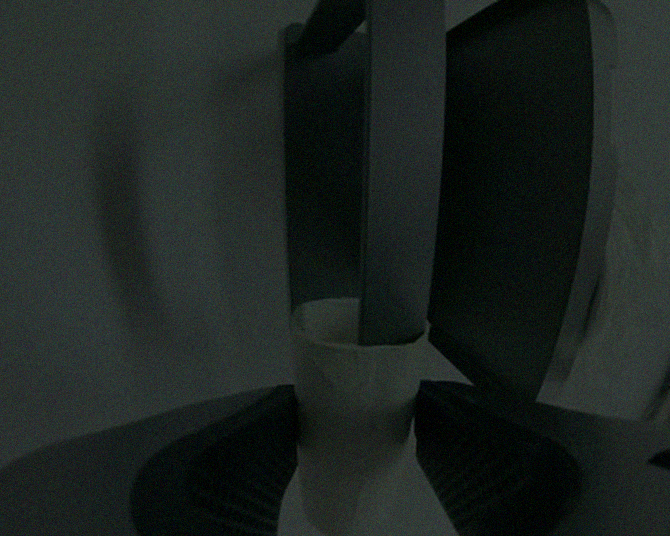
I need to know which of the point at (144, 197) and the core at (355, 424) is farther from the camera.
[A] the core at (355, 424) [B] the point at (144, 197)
[B] the point at (144, 197)
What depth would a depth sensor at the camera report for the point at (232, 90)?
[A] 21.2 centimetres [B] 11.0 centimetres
[B] 11.0 centimetres
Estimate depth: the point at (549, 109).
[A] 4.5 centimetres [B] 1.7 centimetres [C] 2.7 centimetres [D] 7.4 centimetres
[D] 7.4 centimetres
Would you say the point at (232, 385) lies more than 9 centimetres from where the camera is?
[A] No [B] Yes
[B] Yes
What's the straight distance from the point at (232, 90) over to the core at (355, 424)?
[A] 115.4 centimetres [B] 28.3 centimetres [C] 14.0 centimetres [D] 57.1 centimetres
[C] 14.0 centimetres
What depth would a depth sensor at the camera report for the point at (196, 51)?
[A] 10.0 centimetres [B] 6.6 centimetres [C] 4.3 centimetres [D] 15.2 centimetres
[A] 10.0 centimetres
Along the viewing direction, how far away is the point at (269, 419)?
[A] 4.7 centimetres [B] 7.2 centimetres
[B] 7.2 centimetres
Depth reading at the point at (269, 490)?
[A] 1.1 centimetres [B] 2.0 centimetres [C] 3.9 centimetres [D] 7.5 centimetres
[D] 7.5 centimetres
